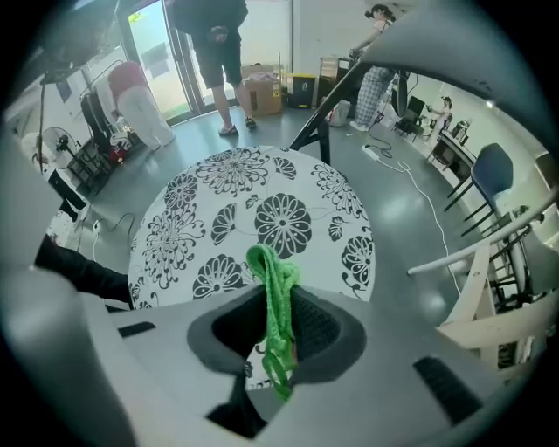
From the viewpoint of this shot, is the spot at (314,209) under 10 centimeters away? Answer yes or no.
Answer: no
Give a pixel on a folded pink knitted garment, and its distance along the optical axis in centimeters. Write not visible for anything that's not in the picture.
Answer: not visible
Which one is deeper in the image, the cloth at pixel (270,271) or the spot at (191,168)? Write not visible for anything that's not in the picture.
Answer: spot at (191,168)
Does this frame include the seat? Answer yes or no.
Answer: yes
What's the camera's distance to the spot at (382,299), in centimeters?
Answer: 45.5
